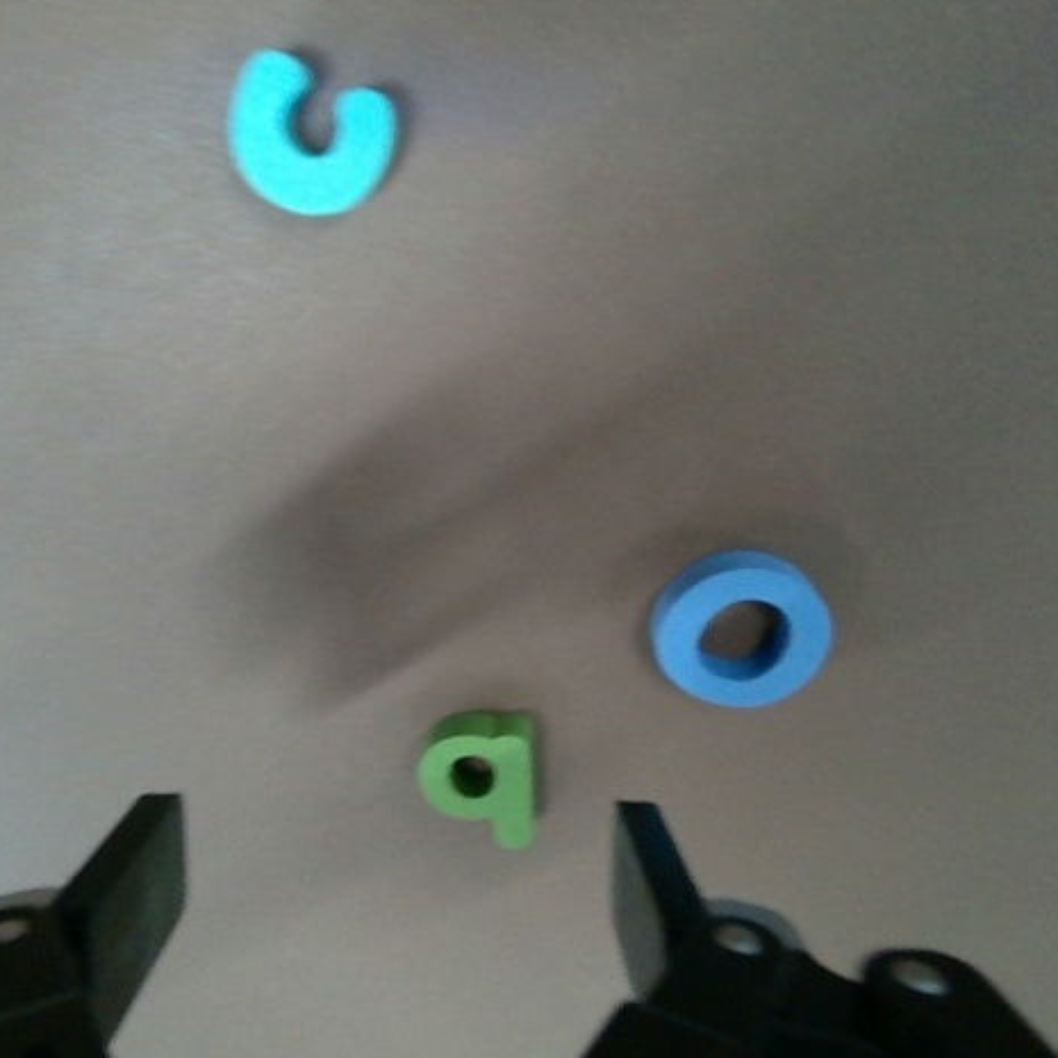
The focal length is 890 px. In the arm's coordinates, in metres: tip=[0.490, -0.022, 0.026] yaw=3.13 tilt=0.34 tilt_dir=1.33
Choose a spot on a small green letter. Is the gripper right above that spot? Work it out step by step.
Small green letter: pixel (478, 763)
Going straight down, the gripper lands at: (416, 751)
Error right in the image ≈ 0.013 m
Error up in the image ≈ -0.007 m
Image right, in the arm's axes = (cos(yaw), sin(yaw)) = (cos(3.13), sin(3.13)) = (-1.000, 0.012)
Image up, in the arm's axes = (-sin(yaw), cos(yaw)) = (-0.012, -1.000)
Move = error right × image right + error up × image up = 0.013 × (-1.000, 0.012) + (-0.007) × (-0.012, -1.000) = (-0.013, 0.007) m
Goal = tip + move = (0.490, -0.022) + (-0.013, 0.007) = (0.477, -0.015) m
Length of the move = √((-0.013)² + 0.007²) = 0.015 m
Lined up (within 0.02 m)? 0.015 < 0.02, so yes
